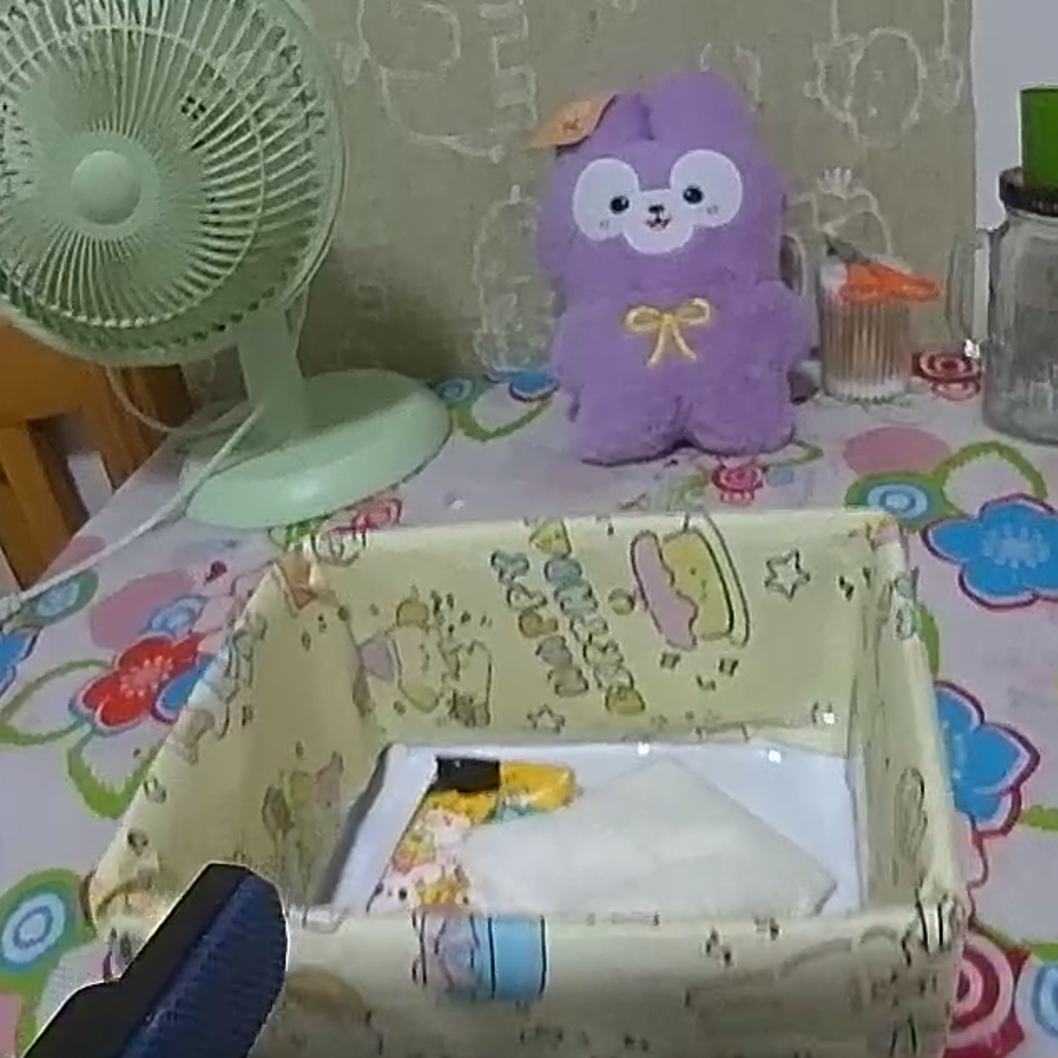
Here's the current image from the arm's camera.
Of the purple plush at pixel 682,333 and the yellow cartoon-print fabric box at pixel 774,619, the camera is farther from the purple plush.
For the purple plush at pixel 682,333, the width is 119 millimeters.
